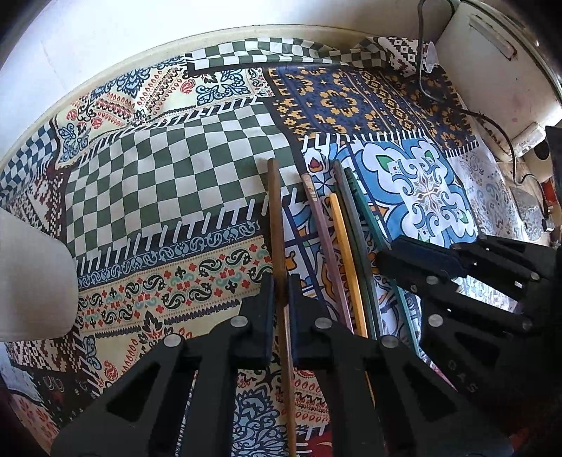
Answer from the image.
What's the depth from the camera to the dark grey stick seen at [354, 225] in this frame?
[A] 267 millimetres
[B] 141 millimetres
[B]
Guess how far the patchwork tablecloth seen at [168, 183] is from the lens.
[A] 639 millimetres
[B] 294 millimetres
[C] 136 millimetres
[C]
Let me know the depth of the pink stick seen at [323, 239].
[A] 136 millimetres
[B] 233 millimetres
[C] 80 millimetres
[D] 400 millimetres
[A]
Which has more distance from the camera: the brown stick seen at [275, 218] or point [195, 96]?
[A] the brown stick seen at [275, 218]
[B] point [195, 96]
[B]
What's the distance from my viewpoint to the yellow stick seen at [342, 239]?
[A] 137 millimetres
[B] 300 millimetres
[A]
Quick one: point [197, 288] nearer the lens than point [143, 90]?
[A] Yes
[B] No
[A]
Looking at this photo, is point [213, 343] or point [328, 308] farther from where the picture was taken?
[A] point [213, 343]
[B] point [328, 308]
[B]
